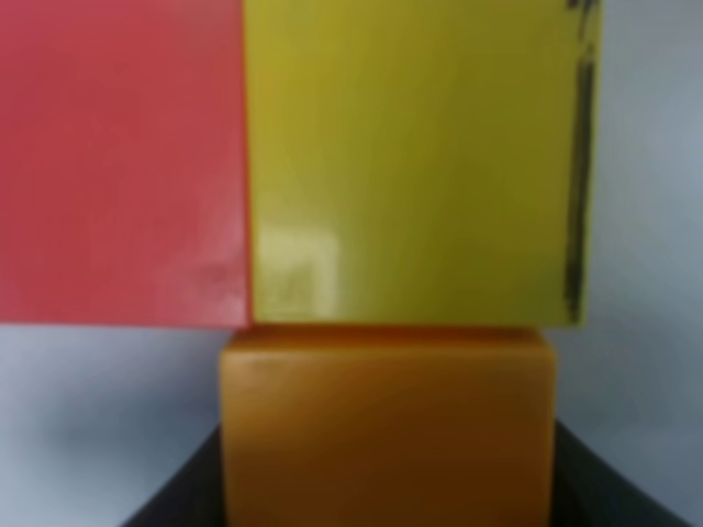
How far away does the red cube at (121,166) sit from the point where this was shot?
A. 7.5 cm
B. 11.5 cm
A
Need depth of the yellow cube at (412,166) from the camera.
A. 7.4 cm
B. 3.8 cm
A
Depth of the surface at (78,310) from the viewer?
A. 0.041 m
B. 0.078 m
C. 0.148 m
B
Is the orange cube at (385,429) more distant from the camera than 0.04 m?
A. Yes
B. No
A
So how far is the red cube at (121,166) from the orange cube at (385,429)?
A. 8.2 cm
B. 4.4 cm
B
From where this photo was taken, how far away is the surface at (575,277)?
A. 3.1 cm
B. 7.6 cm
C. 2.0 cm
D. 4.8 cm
B
